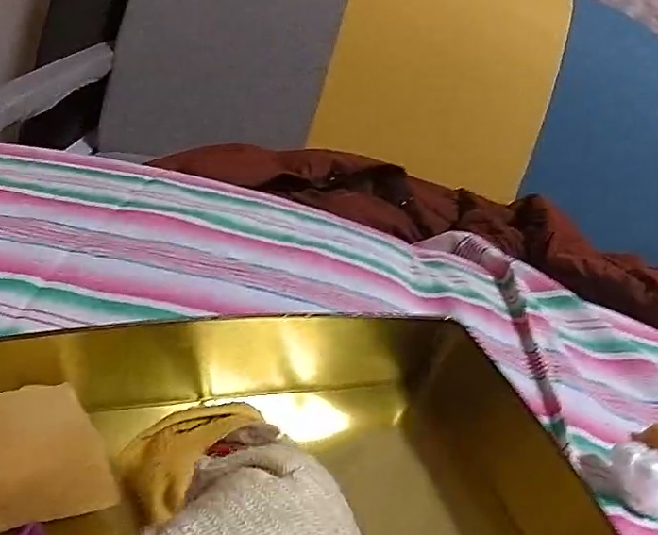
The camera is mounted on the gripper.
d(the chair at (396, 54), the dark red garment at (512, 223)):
33.9 centimetres
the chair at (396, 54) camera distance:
94.6 centimetres
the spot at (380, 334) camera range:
30.8 centimetres
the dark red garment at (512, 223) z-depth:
90.6 centimetres
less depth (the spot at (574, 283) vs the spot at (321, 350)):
the spot at (321, 350)
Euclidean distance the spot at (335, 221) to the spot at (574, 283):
36.9 centimetres
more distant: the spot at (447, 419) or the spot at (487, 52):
the spot at (487, 52)
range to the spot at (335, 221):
51.8 centimetres
